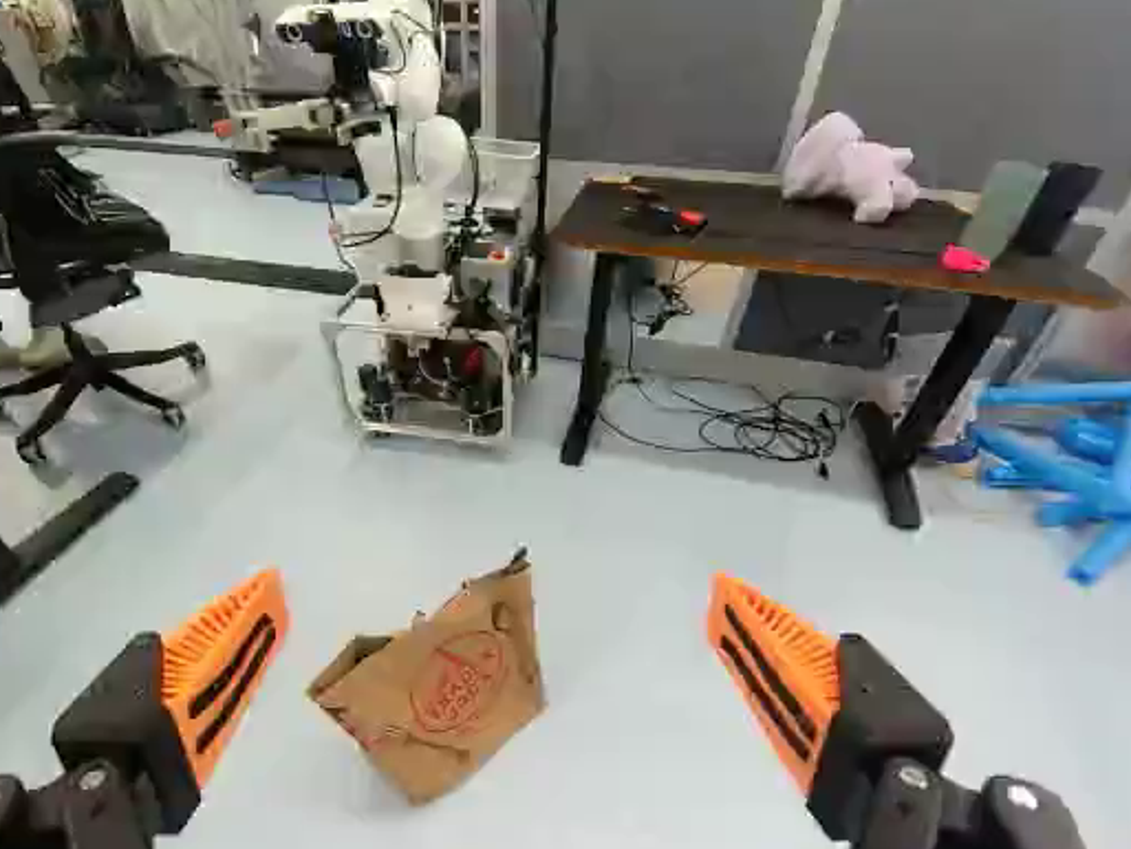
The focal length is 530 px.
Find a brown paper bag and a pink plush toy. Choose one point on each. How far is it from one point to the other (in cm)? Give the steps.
Brown paper bag: pixel (459, 700), depth ≈ 85.6 cm
Pink plush toy: pixel (845, 170), depth ≈ 122.4 cm
Difference in the image plane ≈ 138.7 cm
Depth difference = 122.4 - 85.6 = 36.8 cm
Straight-line distance = √(difference in the image plane² + depth difference²) = √(138.7² + 36.8²) = 143.5 cm
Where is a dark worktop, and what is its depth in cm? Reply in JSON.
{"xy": [779, 237], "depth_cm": 115.4}
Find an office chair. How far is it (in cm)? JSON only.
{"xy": [84, 301], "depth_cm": 136.1}
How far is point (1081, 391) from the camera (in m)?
1.546
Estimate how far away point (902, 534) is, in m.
1.354
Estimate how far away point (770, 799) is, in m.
0.893
